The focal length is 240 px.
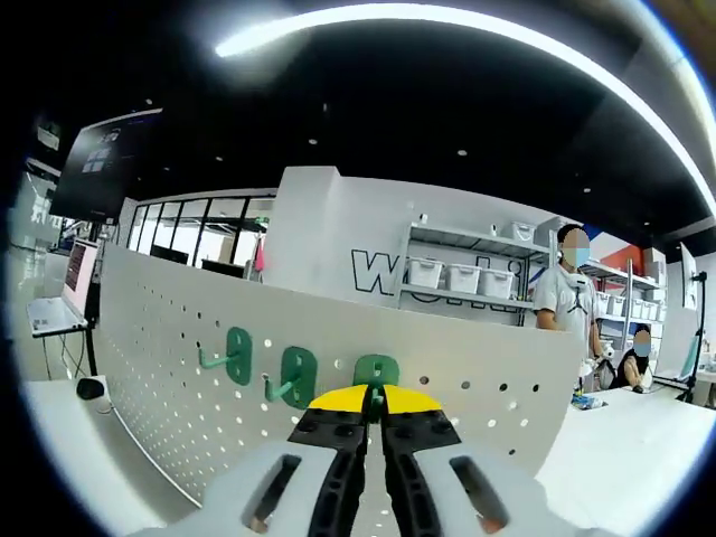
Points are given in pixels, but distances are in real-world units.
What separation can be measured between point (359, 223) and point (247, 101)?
197.4 cm

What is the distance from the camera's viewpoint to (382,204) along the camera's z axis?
9.019ft

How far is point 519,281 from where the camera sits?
7.831ft

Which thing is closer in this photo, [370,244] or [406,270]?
[406,270]

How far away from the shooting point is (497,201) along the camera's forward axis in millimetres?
2536

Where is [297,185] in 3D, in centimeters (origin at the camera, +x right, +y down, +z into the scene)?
(-90.8, -112.1, 274.5)

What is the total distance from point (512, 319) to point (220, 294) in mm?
2767

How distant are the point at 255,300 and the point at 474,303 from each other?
2.535 m

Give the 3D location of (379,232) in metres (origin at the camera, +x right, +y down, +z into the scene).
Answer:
(0.121, -0.483, 2.698)

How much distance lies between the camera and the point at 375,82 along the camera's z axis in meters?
1.572

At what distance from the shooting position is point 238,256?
3503 mm

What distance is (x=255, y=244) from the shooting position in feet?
8.399

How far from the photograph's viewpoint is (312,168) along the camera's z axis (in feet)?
9.067

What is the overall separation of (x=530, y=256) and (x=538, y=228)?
0.345m

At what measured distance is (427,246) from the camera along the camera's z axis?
8.266ft

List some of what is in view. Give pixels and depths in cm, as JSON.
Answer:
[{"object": "white perforated mounting plate", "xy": [179, 335], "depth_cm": 16.3}]

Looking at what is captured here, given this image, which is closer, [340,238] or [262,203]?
[340,238]

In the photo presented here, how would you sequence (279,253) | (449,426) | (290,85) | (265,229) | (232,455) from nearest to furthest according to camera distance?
1. (449,426)
2. (232,455)
3. (290,85)
4. (279,253)
5. (265,229)
